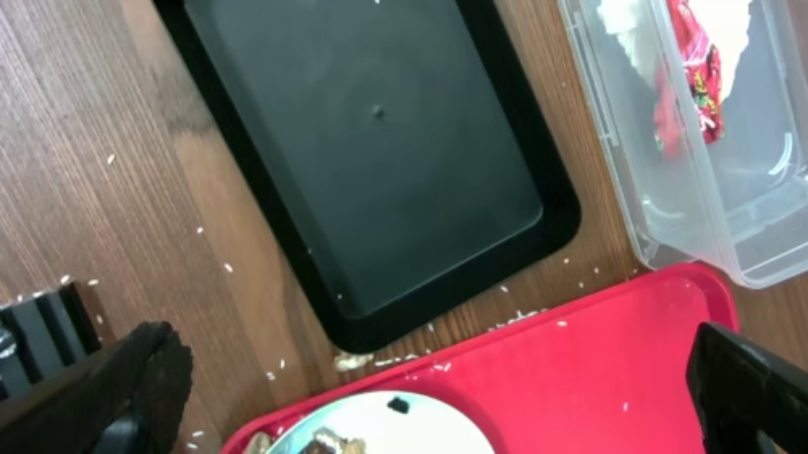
I'm trying to aim at the red tray at pixel (x=564, y=382) — tell me the sideways and up/down shift.
[A] 0.097 meters to the left, 0.254 meters down
[B] 0.097 meters to the left, 0.254 meters up
[C] 0.097 meters to the right, 0.254 meters up
[D] 0.097 meters to the right, 0.254 meters down
D
Along the gripper's forward direction, how far do the fingertips have left to the red tray at pixel (x=564, y=382)?
[A] 0.216 meters
[B] 0.374 meters
[C] 0.124 meters
A
